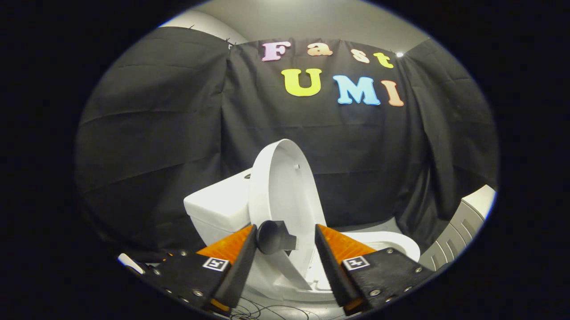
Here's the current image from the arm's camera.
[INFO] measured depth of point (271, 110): 100.8 cm
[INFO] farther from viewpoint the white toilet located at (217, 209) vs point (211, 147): point (211, 147)
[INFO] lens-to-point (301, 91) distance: 98.1 cm
